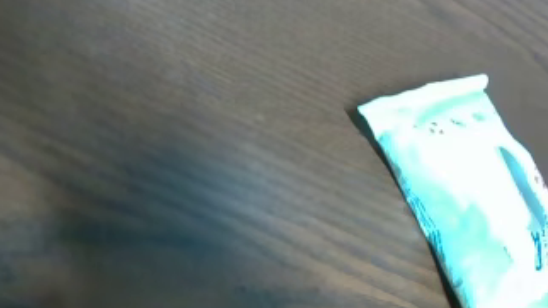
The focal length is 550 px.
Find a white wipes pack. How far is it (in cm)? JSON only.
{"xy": [467, 174], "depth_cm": 24.1}
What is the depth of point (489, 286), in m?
0.228
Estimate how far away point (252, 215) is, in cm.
22.8
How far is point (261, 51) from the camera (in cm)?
25.8
